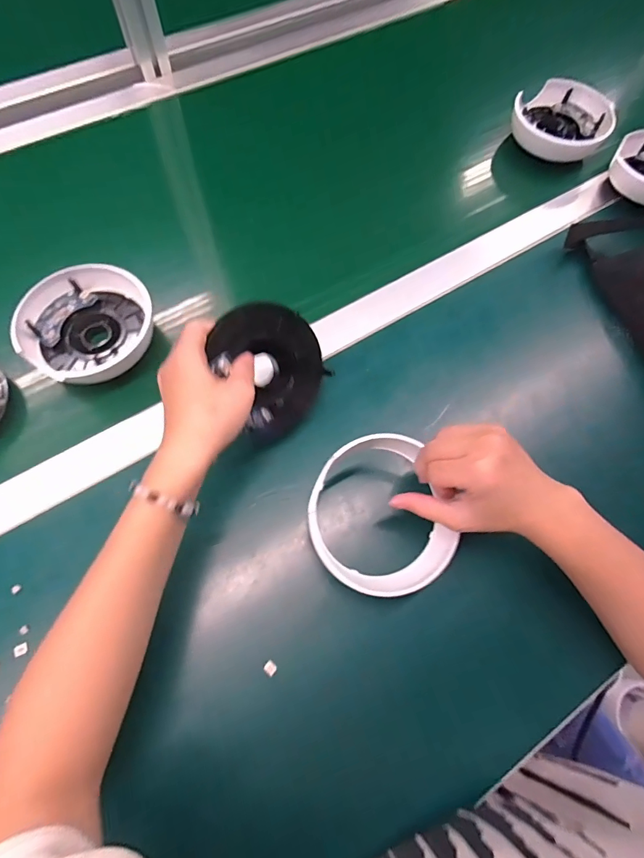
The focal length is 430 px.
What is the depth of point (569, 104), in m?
0.512
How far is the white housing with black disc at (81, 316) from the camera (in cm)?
39.9
